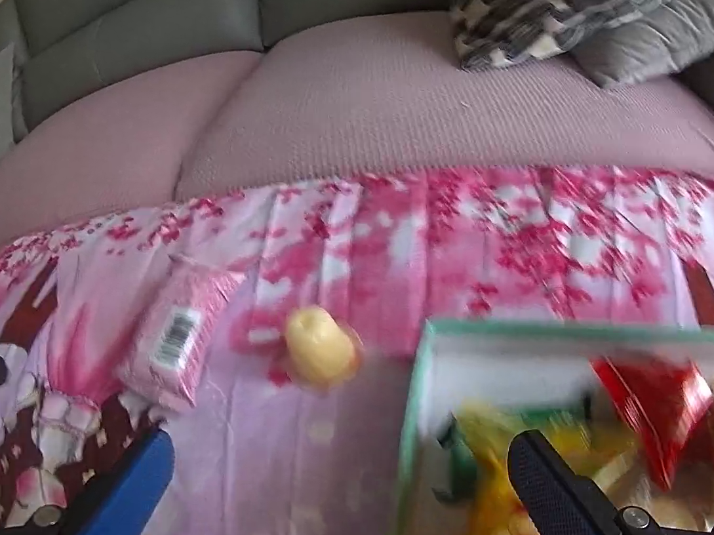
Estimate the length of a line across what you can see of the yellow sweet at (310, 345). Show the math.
Actual size ≈ 5.0 cm
Edges: (283, 325), (352, 377)
Size in the image = √((352 - 283)² + (377 - 325)²) = 86 px
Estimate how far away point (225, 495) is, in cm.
19.8
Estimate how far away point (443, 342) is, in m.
0.21
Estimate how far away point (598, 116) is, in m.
0.32
